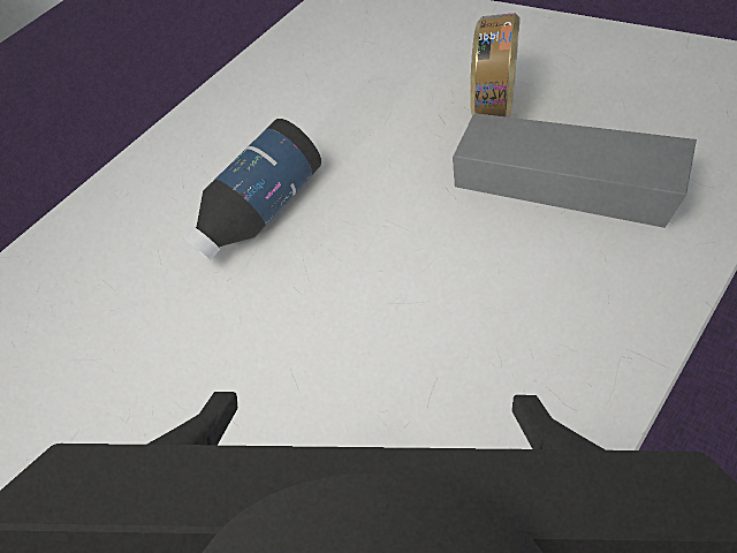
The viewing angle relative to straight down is 33 degrees.
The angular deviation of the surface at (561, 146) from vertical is 90 degrees.
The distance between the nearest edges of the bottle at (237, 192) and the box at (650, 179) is 128 millimetres.
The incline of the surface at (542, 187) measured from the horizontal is 90 degrees.
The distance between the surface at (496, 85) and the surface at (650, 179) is 139 millimetres.
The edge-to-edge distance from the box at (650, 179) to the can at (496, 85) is 8 millimetres.
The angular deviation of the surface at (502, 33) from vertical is 72 degrees.
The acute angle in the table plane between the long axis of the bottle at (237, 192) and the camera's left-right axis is 52 degrees.
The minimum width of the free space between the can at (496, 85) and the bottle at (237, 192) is 144 millimetres.
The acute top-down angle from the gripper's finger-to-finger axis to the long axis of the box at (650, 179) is 25 degrees.
